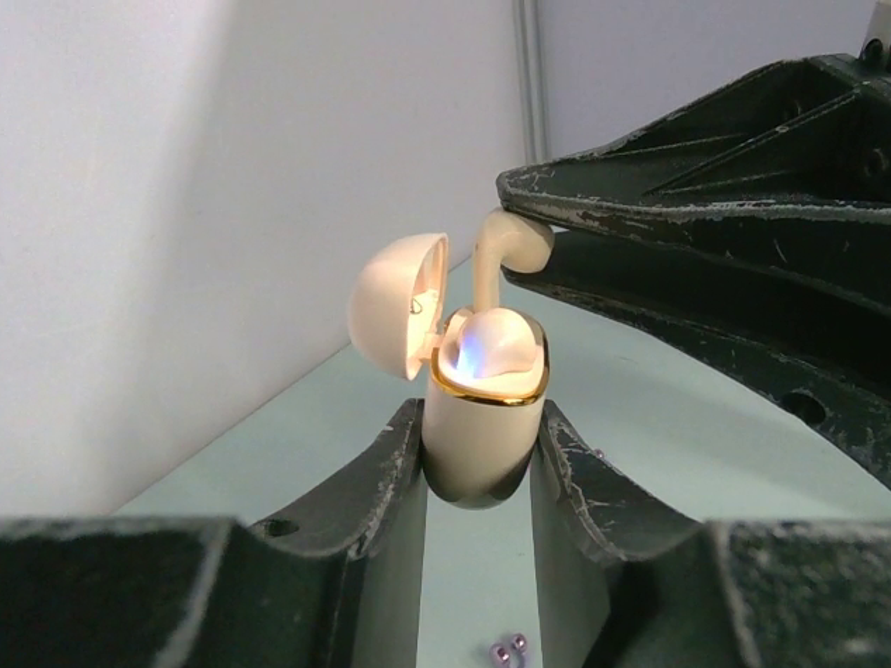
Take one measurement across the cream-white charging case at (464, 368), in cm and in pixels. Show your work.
Real size ≈ 5.1 cm
Endpoints: (396, 242), (522, 475)
Size in pixels = √((522 - 396)² + (475 - 242)²) = 265 px
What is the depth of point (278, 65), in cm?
60.3
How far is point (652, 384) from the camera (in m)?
0.647
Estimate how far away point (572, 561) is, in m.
0.068
